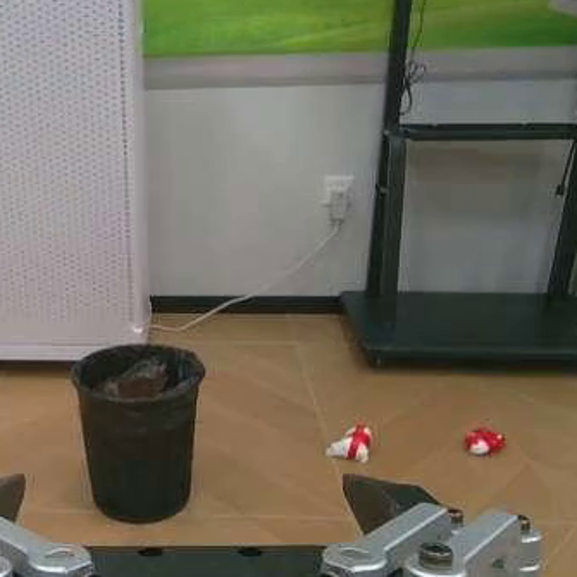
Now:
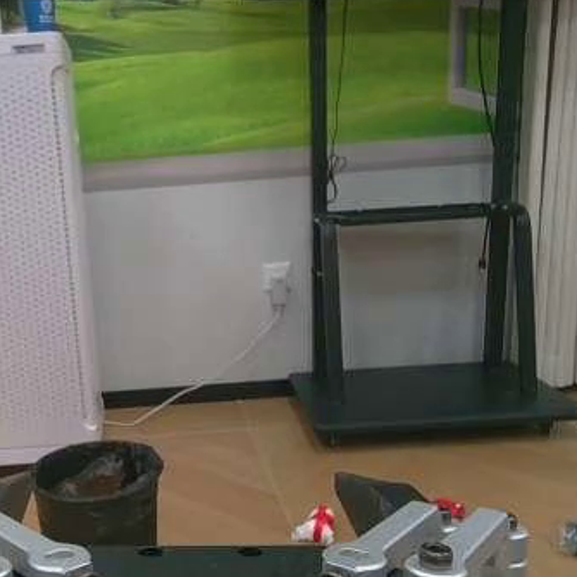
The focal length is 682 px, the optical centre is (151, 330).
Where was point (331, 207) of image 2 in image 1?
[404, 119]
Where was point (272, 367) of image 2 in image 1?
[325, 283]
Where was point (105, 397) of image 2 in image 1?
[154, 300]
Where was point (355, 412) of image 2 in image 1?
[405, 335]
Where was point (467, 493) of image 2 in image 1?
[510, 425]
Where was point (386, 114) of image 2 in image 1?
[477, 19]
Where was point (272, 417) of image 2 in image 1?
[320, 333]
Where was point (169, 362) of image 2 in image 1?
[220, 271]
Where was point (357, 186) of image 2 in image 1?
[435, 98]
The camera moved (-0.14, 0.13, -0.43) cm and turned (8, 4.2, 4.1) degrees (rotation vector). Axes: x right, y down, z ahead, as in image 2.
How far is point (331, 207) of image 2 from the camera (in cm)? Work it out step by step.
Same point in image 1: (404, 119)
Lens distortion: small
Without the rotation = (404, 119) rotated by (-8, -4.2, -4.1) degrees = (330, 209)
Disparity in y = 209 - 207 = 2 px, too small to triangulate
Depth ≈ 203.4 cm
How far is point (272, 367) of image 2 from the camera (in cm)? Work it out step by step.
Same point in image 1: (325, 283)
Lens distortion: small
Without the rotation = (325, 283) rotated by (-8, -4.2, -4.1) degrees = (272, 368)
Disparity in y = 368 - 367 = 1 px, too small to triangulate
Depth ≈ 217.2 cm
